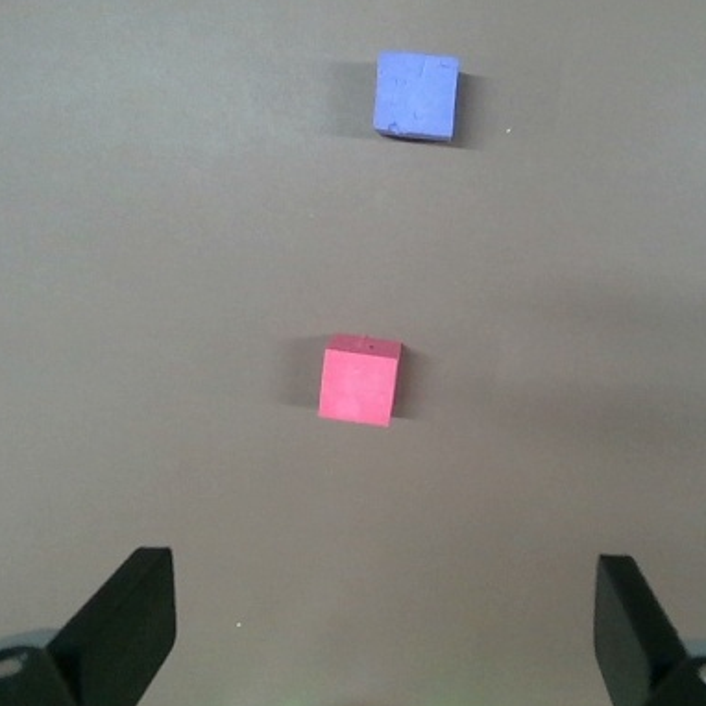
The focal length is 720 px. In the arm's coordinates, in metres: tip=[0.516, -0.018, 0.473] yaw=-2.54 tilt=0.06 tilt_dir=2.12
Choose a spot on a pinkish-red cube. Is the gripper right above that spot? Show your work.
Pinkish-red cube: pixel (359, 383)
Going straight down, the gripper lands at: (421, 312)
Offset right in the image ≈ -0.051 m
Offset up in the image ≈ -0.050 m
Image right, in the arm's axes = (cos(yaw), sin(yaw)) = (cos(-2.54), sin(-2.54)) = (-0.824, -0.566)
Image up, in the arm's axes = (-sin(yaw), cos(yaw)) = (0.566, -0.824)
Move = offset right × image right + offset up × image up = -0.051 × (-0.824, -0.566) + (-0.050) × (0.566, -0.824) = (0.014, 0.070) m
New position = tip + move = (0.516, -0.018) + (0.014, 0.070) = (0.530, 0.052) m
Distance to move = √(0.014² + 0.070²) = 0.071 m
Lined up (within 0.02 m)? 0.071 ≥ 0.02, so no
